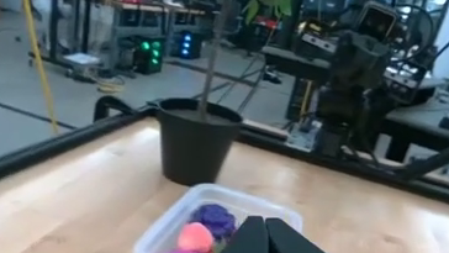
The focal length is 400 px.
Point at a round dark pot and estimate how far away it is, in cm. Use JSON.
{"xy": [196, 140], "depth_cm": 52.5}
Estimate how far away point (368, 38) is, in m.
0.56
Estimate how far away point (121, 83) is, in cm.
420.5
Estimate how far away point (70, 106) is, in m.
3.45
